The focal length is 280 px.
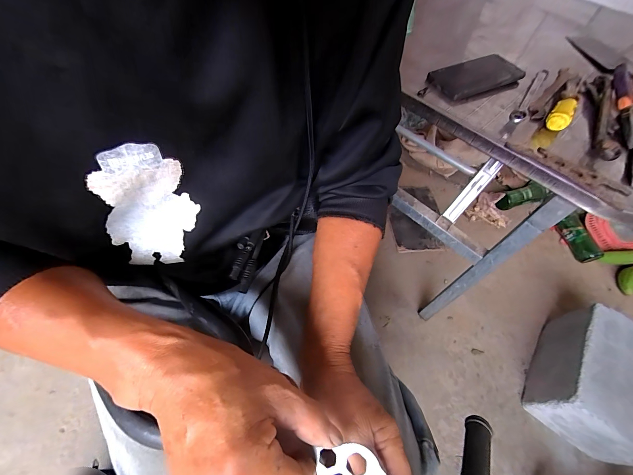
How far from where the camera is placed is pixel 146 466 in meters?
0.247

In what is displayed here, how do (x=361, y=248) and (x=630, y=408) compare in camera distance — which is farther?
(x=630, y=408)

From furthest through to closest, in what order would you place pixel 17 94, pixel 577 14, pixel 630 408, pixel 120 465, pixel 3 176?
pixel 577 14 > pixel 630 408 > pixel 120 465 > pixel 3 176 > pixel 17 94

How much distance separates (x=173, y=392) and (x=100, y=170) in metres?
0.149

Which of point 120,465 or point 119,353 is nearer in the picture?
point 119,353

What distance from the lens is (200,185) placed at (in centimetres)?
23.8

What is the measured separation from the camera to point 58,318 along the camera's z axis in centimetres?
18.8

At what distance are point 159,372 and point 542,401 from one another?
2.951ft

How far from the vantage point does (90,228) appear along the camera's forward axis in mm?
218

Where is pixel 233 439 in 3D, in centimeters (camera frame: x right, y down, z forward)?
(-4.6, 11.2, 15.5)

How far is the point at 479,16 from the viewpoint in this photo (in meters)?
0.912

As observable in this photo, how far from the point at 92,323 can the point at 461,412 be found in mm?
865

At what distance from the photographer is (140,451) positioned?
0.827 feet

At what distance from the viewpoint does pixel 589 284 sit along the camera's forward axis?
37.96 inches

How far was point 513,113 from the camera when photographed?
46.1 centimetres

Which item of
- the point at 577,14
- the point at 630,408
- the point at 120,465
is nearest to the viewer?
the point at 120,465

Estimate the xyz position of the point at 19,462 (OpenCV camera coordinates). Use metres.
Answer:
(-0.708, 0.537, 0.667)

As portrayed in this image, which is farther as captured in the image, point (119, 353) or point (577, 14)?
point (577, 14)

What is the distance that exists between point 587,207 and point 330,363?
1.465 ft

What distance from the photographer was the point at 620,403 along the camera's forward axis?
579mm

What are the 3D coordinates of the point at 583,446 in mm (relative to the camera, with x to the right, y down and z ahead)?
(649, 508, 679)

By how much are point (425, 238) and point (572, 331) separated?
47.9 centimetres

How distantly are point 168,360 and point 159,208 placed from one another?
134 mm
